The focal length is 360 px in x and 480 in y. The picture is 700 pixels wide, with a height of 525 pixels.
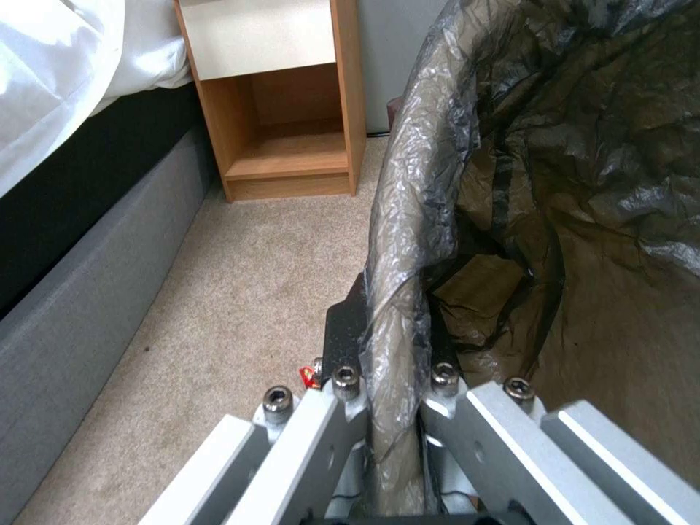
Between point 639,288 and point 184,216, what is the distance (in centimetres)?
94.8

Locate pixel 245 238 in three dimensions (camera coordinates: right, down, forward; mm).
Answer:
(-263, -53, 904)

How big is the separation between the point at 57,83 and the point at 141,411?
1.319ft

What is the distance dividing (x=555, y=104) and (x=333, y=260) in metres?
0.653

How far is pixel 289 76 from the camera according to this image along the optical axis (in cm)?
113.0

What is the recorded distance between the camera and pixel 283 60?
82.3 centimetres

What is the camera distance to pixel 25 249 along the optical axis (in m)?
0.537

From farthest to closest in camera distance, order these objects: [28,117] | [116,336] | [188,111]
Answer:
[188,111] > [116,336] > [28,117]

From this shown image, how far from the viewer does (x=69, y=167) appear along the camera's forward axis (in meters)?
0.600

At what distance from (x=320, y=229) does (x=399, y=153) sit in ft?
2.559

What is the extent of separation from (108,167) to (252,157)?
1.393 ft

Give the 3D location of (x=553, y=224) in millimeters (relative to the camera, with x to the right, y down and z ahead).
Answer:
(114, -17, 198)

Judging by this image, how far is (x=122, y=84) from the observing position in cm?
67.4

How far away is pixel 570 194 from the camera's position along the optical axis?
0.192m

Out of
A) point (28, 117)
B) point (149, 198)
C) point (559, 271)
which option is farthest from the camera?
point (149, 198)

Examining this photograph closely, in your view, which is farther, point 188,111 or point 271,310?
point 188,111

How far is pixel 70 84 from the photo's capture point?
0.530 metres

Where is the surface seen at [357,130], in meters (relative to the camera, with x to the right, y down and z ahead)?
(0.024, -0.289, 1.020)

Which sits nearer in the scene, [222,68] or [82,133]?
[82,133]

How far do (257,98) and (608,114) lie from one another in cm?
115.0

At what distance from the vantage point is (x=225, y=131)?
0.996m

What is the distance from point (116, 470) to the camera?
53.9cm

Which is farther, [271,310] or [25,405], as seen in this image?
[271,310]
